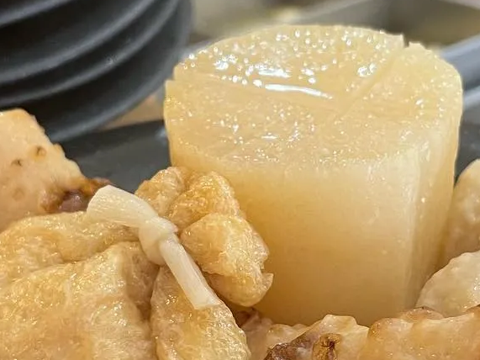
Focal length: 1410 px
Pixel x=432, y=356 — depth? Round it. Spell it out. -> Twenty-seven centimetres.
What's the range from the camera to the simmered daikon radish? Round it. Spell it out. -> Thirty-one centimetres.
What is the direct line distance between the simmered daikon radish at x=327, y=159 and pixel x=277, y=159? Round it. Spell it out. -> One centimetre.
